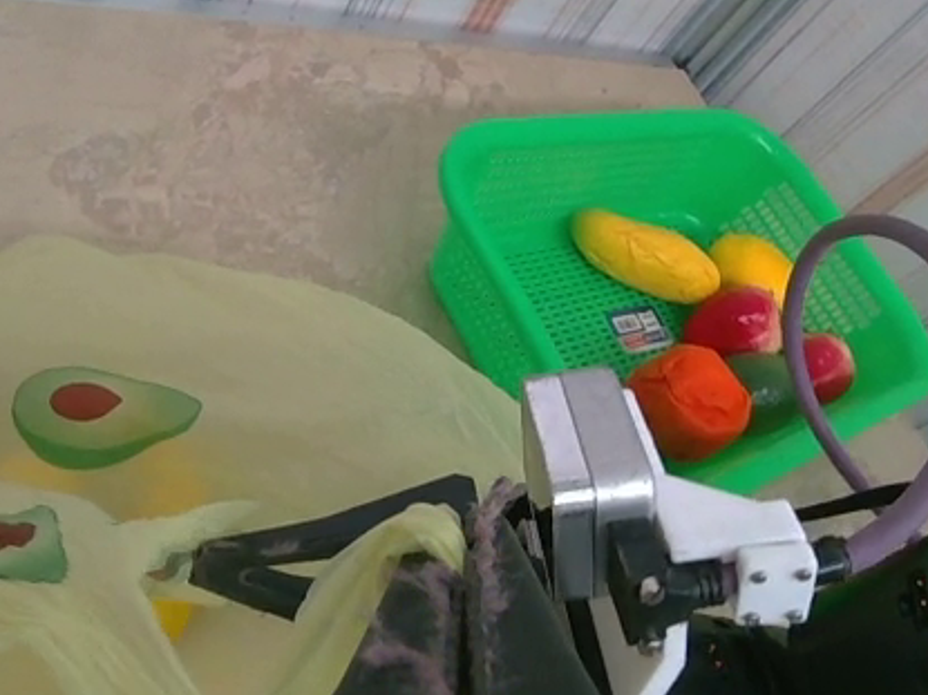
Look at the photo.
Q: What's the straight distance from the yellow fruit near (651, 260) over to the basket near (703, 173)? Tell me briefly.
A: About 13.0 cm, straight-line.
Q: The yellow fruit near (651, 260) width? Tell me briefly.
A: About 4.8 cm.
Q: Distance of the basket near (703, 173) from the lens? Answer in a sentence.
A: I'd estimate 72.7 cm.
